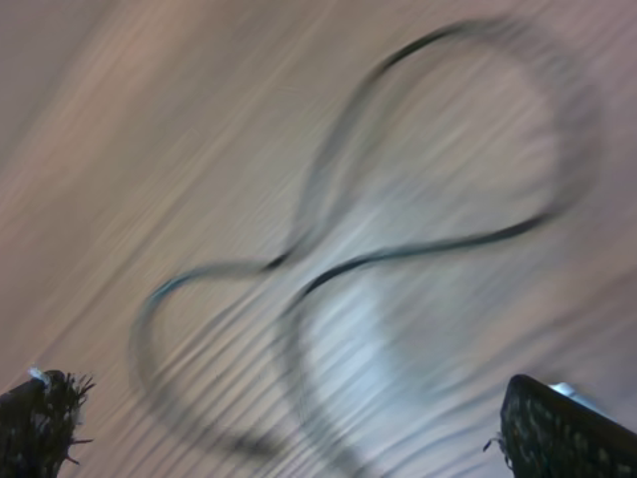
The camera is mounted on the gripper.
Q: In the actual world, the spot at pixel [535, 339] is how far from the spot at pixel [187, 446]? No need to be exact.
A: Close to 24 centimeters.
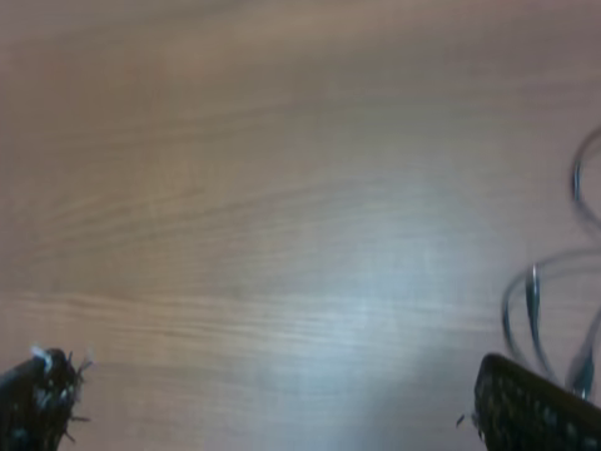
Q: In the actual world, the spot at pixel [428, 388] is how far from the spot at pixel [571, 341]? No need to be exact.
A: Close to 12 centimeters.
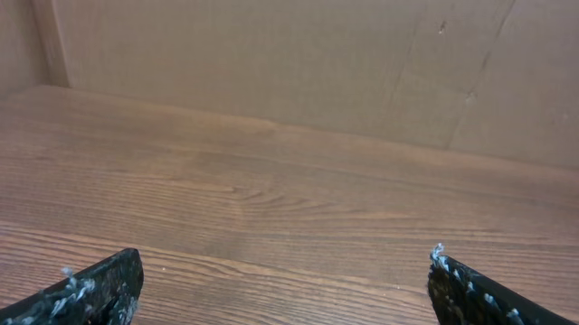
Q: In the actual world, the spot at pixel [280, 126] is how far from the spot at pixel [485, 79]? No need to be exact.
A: Close to 40 centimeters.
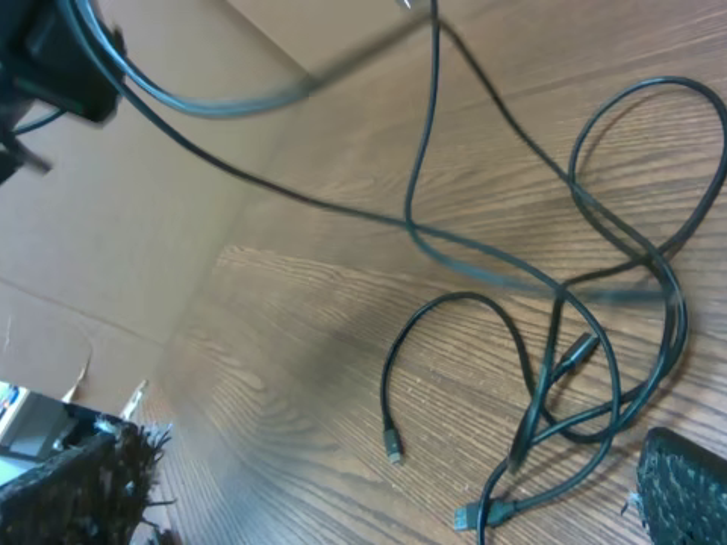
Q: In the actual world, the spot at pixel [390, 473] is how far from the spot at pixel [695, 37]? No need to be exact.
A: Close to 39 centimeters.
